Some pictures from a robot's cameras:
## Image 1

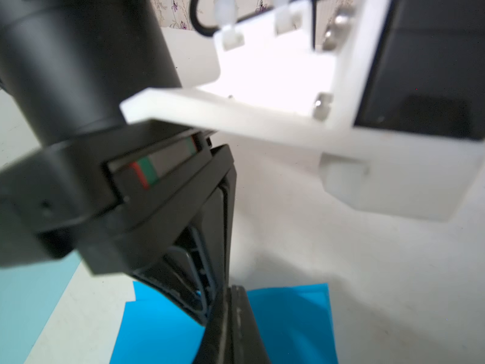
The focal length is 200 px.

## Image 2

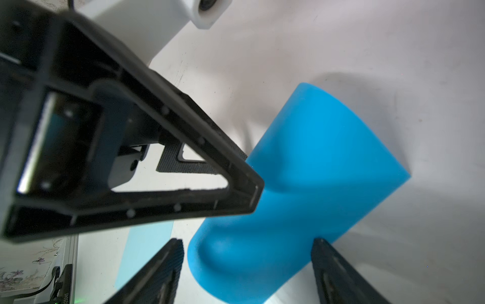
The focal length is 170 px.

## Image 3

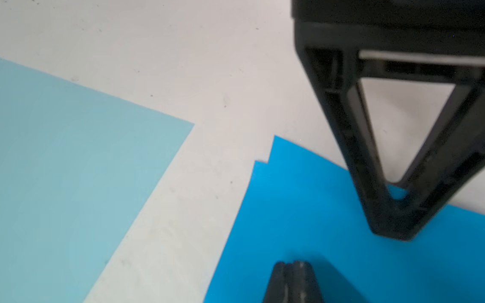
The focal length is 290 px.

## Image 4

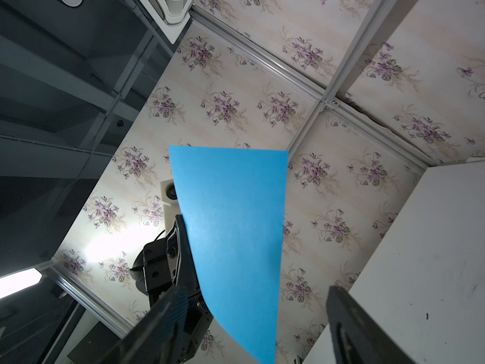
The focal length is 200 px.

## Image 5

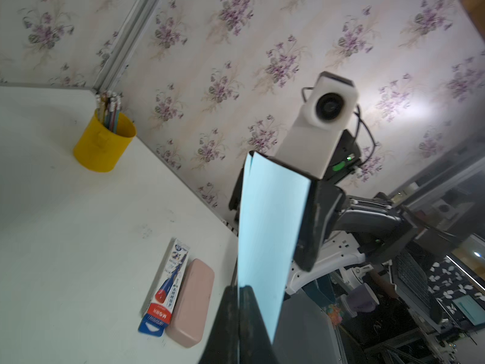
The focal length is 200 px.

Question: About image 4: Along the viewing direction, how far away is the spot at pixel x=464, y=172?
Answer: 47.0 cm

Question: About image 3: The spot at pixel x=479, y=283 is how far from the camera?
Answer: 10.0 cm

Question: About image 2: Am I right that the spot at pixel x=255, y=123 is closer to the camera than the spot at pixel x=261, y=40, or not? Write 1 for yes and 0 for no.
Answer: 1

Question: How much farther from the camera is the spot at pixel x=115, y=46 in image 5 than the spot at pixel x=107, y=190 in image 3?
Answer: 55.6 cm

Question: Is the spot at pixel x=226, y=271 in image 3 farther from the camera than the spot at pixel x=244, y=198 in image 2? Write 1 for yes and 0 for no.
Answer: 1

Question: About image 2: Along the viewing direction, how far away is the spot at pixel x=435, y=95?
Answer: 8.5 cm

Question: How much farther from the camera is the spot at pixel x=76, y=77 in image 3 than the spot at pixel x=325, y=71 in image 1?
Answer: 10.0 cm

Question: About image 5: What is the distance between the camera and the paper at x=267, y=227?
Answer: 10.6 cm

